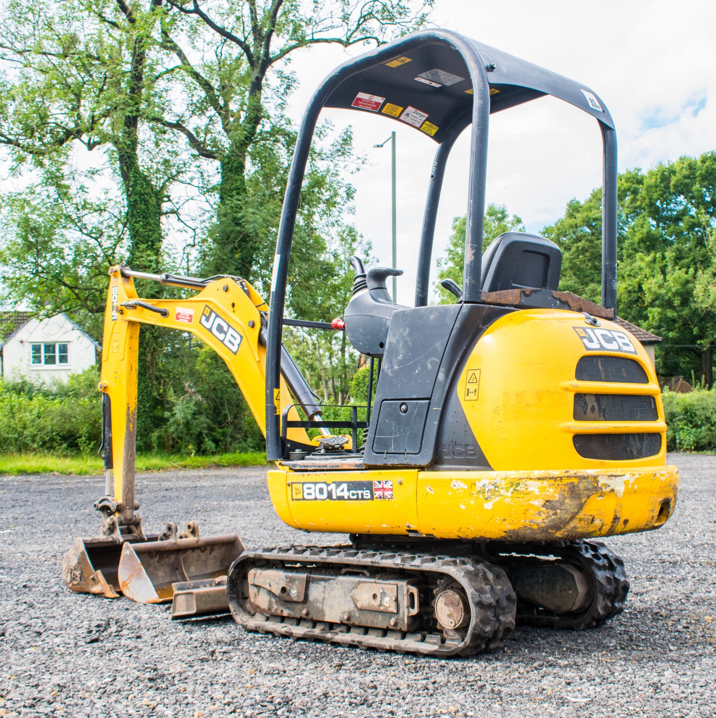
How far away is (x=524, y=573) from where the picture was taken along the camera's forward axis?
4.25m

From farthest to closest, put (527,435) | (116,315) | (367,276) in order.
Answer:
(116,315) → (367,276) → (527,435)

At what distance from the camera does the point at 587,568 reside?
4.14 metres

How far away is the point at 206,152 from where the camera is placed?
65.5ft

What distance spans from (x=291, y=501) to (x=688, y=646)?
7.34 feet

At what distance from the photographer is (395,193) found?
67.9 ft

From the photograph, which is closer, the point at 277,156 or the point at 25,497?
the point at 25,497

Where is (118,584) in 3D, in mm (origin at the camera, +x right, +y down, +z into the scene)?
(-1828, 1720, 5688)

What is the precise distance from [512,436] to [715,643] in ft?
5.54

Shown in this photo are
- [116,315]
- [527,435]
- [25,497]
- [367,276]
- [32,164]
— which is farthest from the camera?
[32,164]

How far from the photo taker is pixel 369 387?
15.3 feet

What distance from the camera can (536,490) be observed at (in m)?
3.38

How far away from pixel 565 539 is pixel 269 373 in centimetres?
191

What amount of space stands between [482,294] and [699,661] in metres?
2.05

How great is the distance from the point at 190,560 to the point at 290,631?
1.72m

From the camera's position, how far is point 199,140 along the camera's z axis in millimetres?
19969

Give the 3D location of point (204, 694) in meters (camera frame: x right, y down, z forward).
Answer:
(-0.66, 1.45, 3.23)

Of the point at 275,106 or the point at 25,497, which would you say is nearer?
the point at 25,497

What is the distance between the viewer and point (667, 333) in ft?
137

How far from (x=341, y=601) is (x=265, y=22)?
65.5 feet

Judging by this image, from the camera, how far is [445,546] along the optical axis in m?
4.08

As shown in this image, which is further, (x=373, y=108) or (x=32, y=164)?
(x=32, y=164)

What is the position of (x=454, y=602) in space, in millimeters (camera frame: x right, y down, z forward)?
(463, 1170, 3592)
